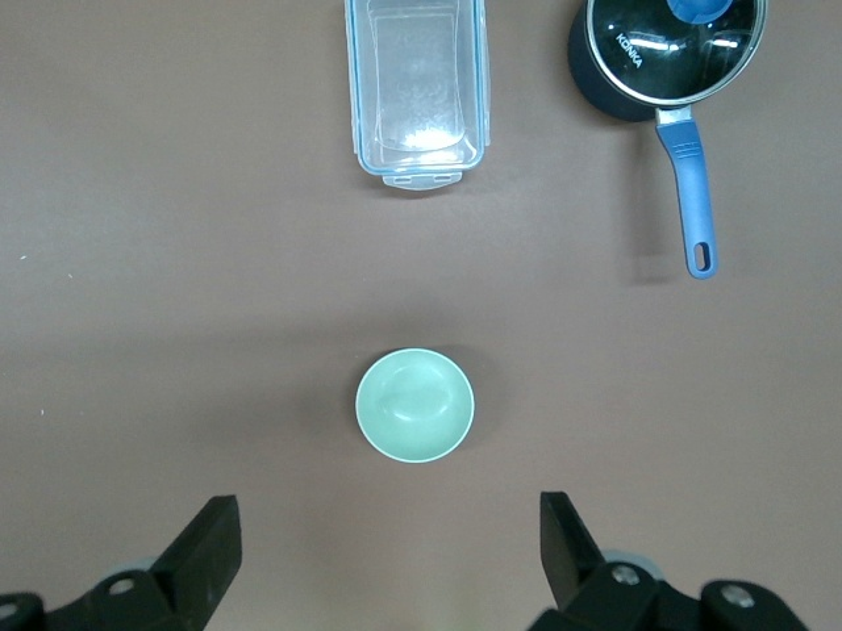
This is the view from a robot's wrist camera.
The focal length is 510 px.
What depth does the camera see the green bowl seen at (x=413, y=395) at? In mm, please. No need to be exact. Number only.
=> 624
How wide should I open the fingers to get around the green bowl seen at (x=413, y=395)? In mm, please. No need to be exact. Number only.
=> 138
